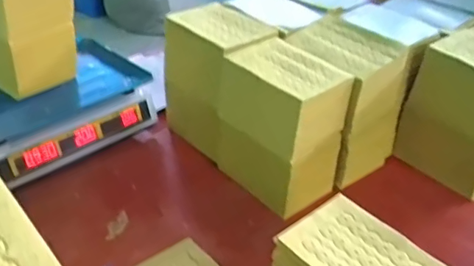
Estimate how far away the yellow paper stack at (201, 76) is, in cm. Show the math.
Edges: (231, 9), (172, 129)
True span ≈ 24.3 cm
Span in pixels = sqrt((231 - 172)^2 + (129 - 9)^2) = 134 px
Focal length ≈ 470 px
Depth = focal length * true span / span in pixels = 470 * 24.3 / 134 = 85.2 cm
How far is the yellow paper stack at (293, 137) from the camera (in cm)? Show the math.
Edges: (283, 40), (283, 218)
True span ≈ 28.4 cm
Span in pixels = 218 - 40 = 178 px
Depth = focal length * true span / span in pixels = 470 * 28.4 / 178 = 75.0 cm
